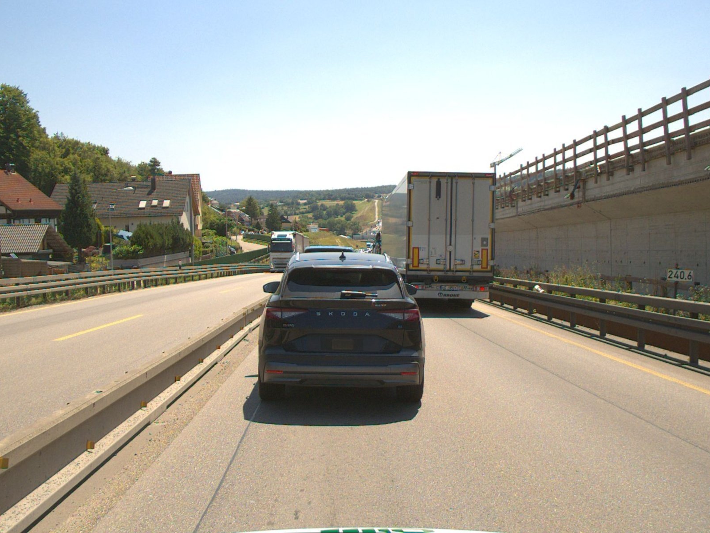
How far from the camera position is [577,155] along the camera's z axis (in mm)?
26535

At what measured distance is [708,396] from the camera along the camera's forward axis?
8.55 metres

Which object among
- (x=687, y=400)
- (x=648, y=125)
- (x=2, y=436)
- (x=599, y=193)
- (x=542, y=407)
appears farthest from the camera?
(x=599, y=193)

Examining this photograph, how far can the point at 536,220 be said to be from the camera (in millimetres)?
34386

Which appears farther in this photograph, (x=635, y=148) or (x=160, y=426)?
(x=635, y=148)

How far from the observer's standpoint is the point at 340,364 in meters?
6.90

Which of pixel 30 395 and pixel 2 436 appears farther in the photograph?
pixel 30 395

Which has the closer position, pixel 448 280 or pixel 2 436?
pixel 2 436

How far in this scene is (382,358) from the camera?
6.95m

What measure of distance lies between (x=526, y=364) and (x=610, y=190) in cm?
1465

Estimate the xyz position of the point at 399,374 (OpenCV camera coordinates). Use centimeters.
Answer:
(43, 99, 693)

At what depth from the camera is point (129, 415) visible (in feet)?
20.4

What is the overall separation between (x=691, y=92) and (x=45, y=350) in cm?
1576

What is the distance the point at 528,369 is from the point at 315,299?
4568 mm

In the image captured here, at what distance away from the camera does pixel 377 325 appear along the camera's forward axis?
22.8 ft

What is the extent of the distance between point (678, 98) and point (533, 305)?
6765 mm

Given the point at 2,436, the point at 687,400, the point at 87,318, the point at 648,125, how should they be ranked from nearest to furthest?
1. the point at 2,436
2. the point at 687,400
3. the point at 87,318
4. the point at 648,125

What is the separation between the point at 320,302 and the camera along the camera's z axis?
6925 millimetres

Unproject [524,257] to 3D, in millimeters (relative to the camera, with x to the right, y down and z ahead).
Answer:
(9232, -478, 39211)

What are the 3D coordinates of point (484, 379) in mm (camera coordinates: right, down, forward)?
(1731, 1432, 9595)

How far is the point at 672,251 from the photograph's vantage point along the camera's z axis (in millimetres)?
21777

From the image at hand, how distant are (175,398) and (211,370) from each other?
233 cm

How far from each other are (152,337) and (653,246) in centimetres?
1624
